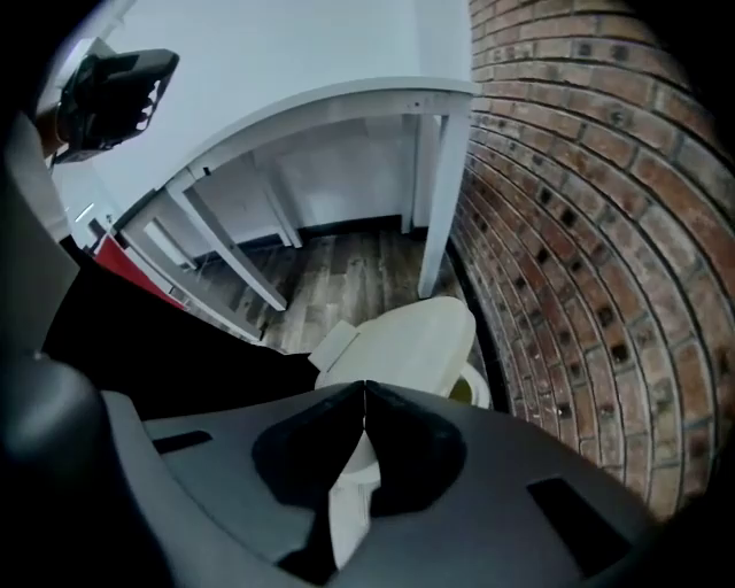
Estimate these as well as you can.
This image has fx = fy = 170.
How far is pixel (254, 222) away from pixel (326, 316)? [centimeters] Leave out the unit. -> 86.6
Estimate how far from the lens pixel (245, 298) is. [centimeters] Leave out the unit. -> 98.3
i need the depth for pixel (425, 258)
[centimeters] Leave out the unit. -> 62.2
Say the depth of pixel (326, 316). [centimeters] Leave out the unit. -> 82.6
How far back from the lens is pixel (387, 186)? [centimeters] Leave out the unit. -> 87.7
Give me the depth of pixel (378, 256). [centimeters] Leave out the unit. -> 99.5
